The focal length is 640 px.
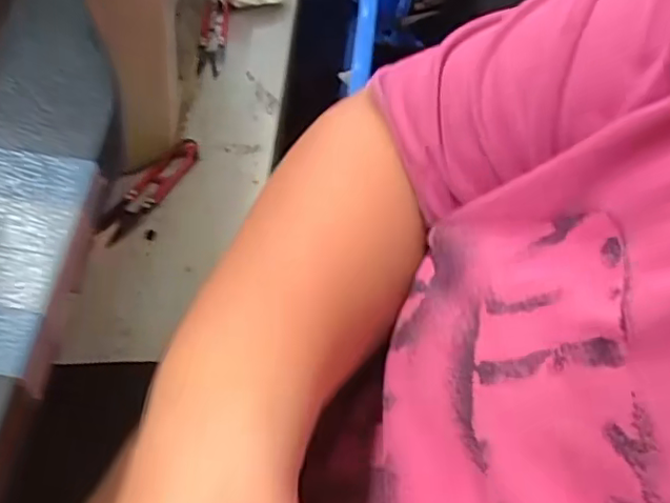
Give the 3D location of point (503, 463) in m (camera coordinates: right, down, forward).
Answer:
(0.052, 0.066, 0.207)

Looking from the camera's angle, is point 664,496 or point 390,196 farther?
point 390,196

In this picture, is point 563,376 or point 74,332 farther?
point 74,332

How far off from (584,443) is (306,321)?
0.338 ft

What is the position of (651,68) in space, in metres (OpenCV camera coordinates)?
(0.099, -0.058, 0.213)

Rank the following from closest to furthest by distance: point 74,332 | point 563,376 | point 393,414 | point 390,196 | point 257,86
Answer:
point 563,376
point 393,414
point 390,196
point 74,332
point 257,86

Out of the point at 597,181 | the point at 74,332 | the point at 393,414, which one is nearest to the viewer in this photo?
the point at 597,181

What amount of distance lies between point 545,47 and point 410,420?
0.475ft

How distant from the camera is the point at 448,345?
0.776ft

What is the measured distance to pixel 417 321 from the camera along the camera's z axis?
0.840 feet

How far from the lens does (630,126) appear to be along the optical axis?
0.212 meters

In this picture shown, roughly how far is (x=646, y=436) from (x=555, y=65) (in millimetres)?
129

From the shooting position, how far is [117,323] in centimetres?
37.9

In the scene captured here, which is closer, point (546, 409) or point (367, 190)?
point (546, 409)

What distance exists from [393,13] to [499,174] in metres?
0.660

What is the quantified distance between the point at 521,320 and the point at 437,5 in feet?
2.019

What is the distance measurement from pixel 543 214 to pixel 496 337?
49 millimetres

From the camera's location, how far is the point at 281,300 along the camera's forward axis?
0.833ft

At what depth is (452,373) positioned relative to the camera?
0.753ft

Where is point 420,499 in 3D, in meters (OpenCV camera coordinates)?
(0.028, 0.083, 0.219)

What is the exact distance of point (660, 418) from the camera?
0.185 meters

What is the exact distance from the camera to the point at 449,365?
9.13 inches

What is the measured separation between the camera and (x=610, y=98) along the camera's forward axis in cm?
22.3
